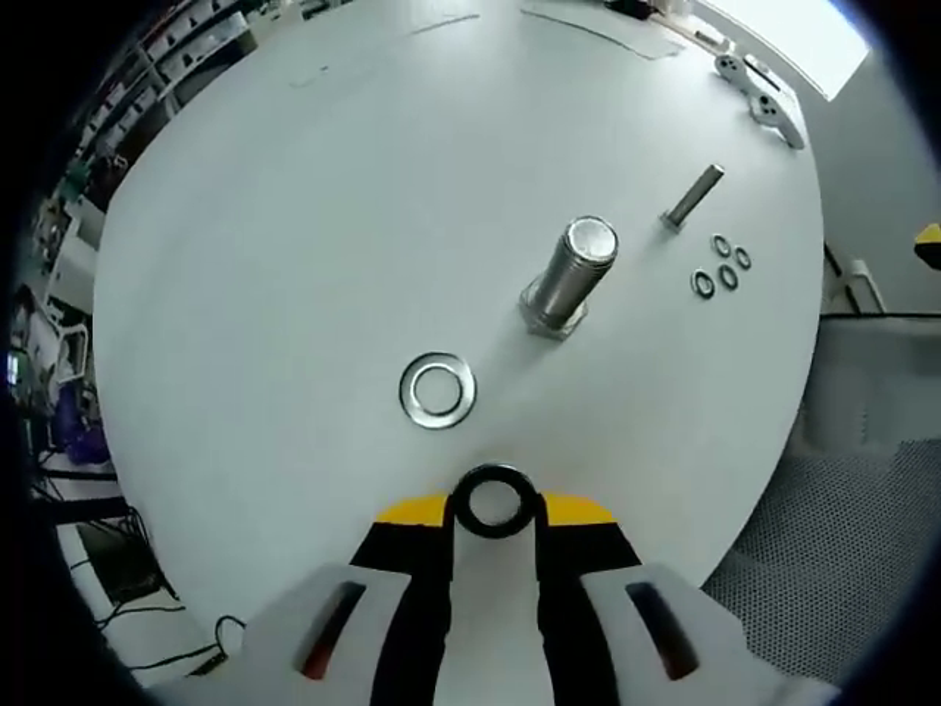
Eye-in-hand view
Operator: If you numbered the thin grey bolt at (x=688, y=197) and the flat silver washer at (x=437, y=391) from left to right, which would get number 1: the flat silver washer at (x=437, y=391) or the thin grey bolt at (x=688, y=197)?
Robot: the flat silver washer
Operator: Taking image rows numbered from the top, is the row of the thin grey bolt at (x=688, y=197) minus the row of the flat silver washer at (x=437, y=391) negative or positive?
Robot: negative
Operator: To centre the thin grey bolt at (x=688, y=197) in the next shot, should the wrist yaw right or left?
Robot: right
